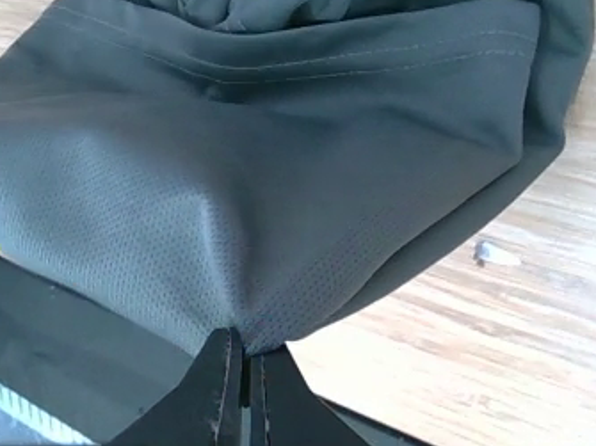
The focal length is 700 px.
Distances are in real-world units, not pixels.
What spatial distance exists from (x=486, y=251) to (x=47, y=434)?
349 millimetres

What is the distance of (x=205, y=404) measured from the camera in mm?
95

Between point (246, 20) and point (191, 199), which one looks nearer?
point (191, 199)

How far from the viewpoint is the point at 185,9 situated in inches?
11.13

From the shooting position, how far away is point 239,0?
273 millimetres

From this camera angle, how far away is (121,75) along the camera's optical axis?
28.4cm

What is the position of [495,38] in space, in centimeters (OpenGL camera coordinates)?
(6.2, 5.8, -22.6)

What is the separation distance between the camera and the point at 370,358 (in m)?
0.305

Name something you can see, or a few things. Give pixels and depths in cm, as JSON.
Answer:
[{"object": "grey fabric", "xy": [169, 196], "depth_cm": 15.3}]

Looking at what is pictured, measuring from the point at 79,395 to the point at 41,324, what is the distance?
0.170 feet

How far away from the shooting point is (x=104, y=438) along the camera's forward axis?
433mm

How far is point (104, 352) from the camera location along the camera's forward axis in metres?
0.409

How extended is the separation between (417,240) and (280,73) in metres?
0.118

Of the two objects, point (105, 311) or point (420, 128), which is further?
point (105, 311)

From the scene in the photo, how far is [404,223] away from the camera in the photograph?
0.164 metres

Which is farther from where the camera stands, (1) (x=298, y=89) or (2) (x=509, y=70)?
(1) (x=298, y=89)

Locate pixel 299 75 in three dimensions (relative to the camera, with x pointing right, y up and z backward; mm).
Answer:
(0, 54, -259)

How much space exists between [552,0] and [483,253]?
0.299 feet
